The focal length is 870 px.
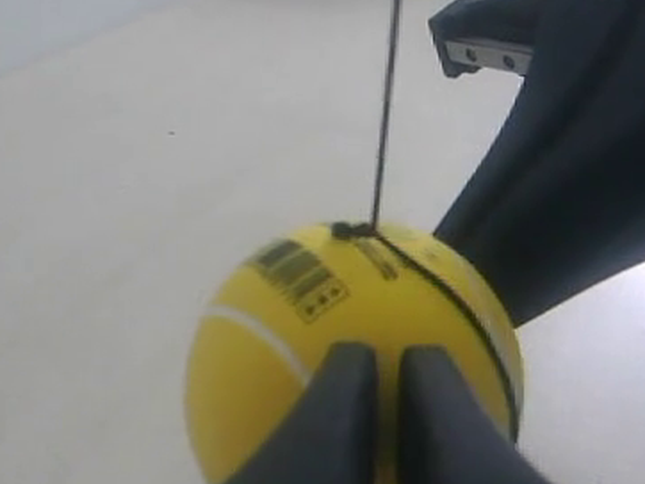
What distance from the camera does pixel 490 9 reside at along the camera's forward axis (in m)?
0.243

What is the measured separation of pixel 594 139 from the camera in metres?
0.187

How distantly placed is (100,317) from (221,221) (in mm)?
97

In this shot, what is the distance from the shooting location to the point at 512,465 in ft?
0.277

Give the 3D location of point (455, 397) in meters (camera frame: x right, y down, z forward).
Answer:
(0.015, 0.018, 0.099)

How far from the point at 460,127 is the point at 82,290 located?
28.1 centimetres

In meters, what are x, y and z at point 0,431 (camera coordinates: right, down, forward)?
(-0.119, 0.071, 0.347)

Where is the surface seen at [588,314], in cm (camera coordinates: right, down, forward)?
(12.3, 3.4, 39.9)

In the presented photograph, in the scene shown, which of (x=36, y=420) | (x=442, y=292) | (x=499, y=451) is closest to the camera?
(x=499, y=451)

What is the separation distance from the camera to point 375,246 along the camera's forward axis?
137mm

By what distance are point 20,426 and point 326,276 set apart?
10.03 inches

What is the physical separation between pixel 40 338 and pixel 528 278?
0.263 metres

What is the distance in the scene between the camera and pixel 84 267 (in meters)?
0.445

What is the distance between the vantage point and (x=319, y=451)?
0.087 meters

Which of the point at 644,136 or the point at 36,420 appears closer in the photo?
the point at 644,136

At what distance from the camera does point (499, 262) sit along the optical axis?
0.636 feet

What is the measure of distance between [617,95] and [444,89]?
1.543 ft

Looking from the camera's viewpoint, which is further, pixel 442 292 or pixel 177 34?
pixel 177 34

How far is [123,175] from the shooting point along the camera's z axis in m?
0.534

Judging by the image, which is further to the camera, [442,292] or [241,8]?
[241,8]

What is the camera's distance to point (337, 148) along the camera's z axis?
561 mm

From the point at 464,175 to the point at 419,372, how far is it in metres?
0.431

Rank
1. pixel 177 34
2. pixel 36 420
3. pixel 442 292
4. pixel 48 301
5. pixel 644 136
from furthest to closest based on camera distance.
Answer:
pixel 177 34 → pixel 48 301 → pixel 36 420 → pixel 644 136 → pixel 442 292
